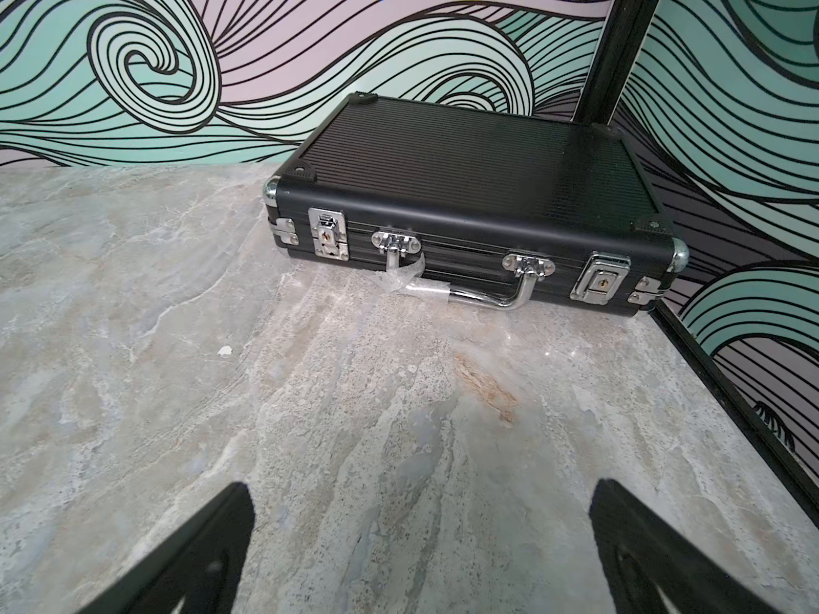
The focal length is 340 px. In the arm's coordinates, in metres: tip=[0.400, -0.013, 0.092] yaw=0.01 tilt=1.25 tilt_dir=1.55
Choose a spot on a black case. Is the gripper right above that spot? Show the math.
Black case: at (471, 170)
Spot straight below the gripper: (394, 569)
Offset right in the image ≈ 0.048 m
Offset up in the image ≈ 0.243 m
Image right, in the arm's axes = (cos(yaw), sin(yaw)) = (cos(0.01), sin(0.01)) = (1.000, 0.010)
Image up, in the arm's axes = (-sin(yaw), cos(yaw)) = (-0.010, 1.000)
Move = offset right × image right + offset up × image up = 0.048 × (1.000, 0.010) + 0.243 × (-0.010, 1.000) = (0.046, 0.243) m
Target = tip + move = (0.400, -0.013) + (0.046, 0.243) = (0.446, 0.230) m
Distance to move = √(0.046² + 0.243²) = 0.247 m
Lined up (within 0.02 m)? 0.247 ≥ 0.02, so no
